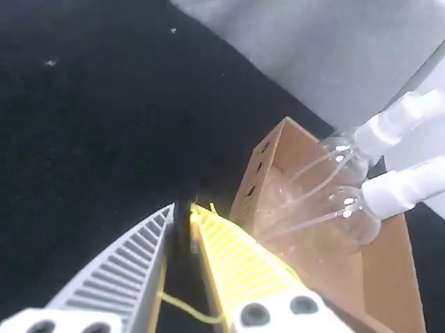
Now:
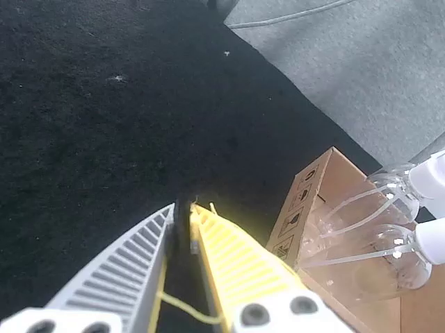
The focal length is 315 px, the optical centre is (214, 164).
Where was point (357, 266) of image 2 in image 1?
[313, 230]
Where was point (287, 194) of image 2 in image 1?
[245, 168]
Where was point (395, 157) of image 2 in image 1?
[350, 123]
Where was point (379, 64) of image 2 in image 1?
[328, 31]
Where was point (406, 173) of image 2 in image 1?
[352, 135]
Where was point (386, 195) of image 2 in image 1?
[336, 158]
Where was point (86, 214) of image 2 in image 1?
[26, 208]
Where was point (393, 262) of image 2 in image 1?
[344, 221]
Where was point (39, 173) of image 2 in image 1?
out of view
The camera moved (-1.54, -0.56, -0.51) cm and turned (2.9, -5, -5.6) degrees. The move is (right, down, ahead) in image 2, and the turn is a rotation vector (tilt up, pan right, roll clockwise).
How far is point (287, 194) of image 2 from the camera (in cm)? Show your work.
In image 1: (245, 168)
Lens distortion: small
Corrected for the turn = (245, 168) rotated by (-2.9, 5, 5.6) degrees = (272, 189)
Shift in x = 272 - 287 = -15 px
Pixels from centre = 272 - 214 = 58 px
Depth = (focal length * move right - pixels from centre * move ahead) / shift = (315 * (-1.54) - 58 * (-0.51)) / (-15) = (-485.1 - (-29.58)) / (-15) = -455.52 / (-15) = 30.4 cm
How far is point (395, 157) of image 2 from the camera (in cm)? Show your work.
In image 1: (350, 123)
Lens distortion: small
Corrected for the turn = (350, 123) rotated by (-2.9, 5, 5.6) degrees = (386, 153)
Shift in x = 386 - 395 = -9 px, too small to triangulate
Depth ≈ 48.2 cm
